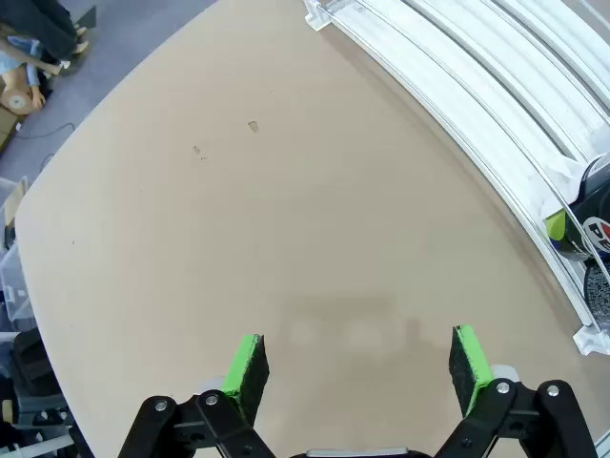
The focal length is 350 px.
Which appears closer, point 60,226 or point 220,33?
point 220,33

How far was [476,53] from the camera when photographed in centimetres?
24.2

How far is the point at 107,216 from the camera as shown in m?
0.323

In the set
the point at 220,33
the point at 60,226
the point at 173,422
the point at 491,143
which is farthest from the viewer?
the point at 60,226

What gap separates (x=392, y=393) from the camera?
228 mm

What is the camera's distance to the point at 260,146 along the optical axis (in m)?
0.285

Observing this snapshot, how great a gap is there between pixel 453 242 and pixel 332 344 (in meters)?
0.115

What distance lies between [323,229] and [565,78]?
0.835 ft

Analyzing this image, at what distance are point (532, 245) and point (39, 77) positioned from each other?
280.8 cm

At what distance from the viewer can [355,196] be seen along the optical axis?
0.257 metres

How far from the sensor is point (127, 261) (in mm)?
306

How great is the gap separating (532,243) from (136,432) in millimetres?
261

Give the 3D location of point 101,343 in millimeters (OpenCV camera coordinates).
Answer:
(-211, 114, 303)

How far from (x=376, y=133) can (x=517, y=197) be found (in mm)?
118

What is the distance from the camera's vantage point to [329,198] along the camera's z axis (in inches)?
10.31

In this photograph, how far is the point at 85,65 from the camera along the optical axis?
1713 mm

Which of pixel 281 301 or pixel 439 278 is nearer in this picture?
pixel 439 278

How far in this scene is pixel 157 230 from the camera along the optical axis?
0.300 metres

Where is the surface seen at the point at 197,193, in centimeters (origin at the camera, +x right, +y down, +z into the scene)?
(-9.4, -3.5, 29.4)

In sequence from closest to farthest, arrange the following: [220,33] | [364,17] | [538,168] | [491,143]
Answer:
[538,168]
[491,143]
[364,17]
[220,33]

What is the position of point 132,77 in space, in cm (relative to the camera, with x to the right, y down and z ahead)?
(-20.7, -18.6, 34.9)

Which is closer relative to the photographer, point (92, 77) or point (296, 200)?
point (296, 200)

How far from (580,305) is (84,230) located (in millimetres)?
475
